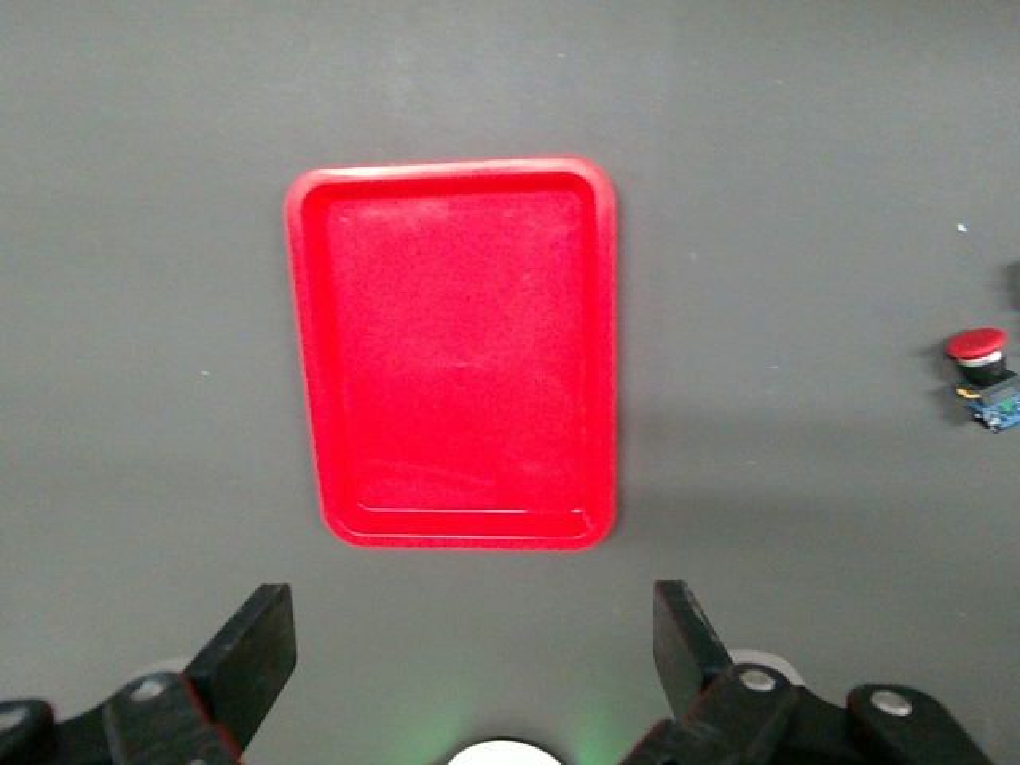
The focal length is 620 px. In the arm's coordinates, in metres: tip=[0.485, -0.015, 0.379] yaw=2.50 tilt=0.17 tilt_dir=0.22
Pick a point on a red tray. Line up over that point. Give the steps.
Red tray: pixel (455, 282)
Going straight down, the gripper lands at: (551, 366)
Gap right in the image ≈ -0.082 m
Gap up in the image ≈ 0.073 m
Image right, in the arm's axes = (cos(yaw), sin(yaw)) = (cos(2.50), sin(2.50)) = (-0.801, 0.598)
Image up, in the arm's axes = (-sin(yaw), cos(yaw)) = (-0.598, -0.801)
Move = gap right × image right + gap up × image up = -0.082 × (-0.801, 0.598) + 0.073 × (-0.598, -0.801) = (0.022, -0.108) m
Target = tip + move = (0.485, -0.015) + (0.022, -0.108) = (0.507, -0.123) m
Distance to move = √(0.022² + (-0.108)²) = 0.110 m
Lined up before moving (within 0.02 m)? 0.110 ≥ 0.02, so no
